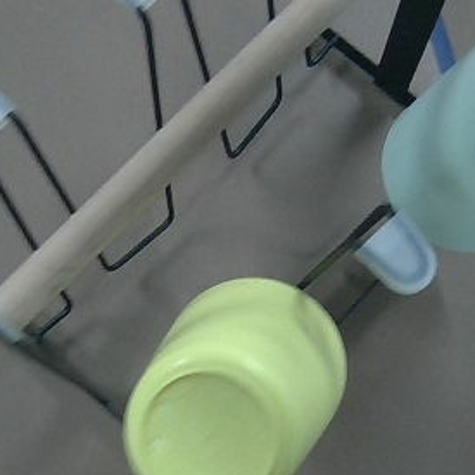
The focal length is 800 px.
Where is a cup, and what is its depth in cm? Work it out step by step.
Position in the image: (239, 394)
Edges: (159, 349), (309, 450)
Size in pixels = sqrt((309 - 159)^2 + (450 - 349)^2) = 181 px
Physical size: about 5.9 cm
Distance from the camera = focal length * physical size / size in pixels = 800 * 5.9 / 181 = 26.1 cm
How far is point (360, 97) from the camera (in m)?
0.44
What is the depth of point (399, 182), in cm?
27.9
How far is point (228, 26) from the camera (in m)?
0.45
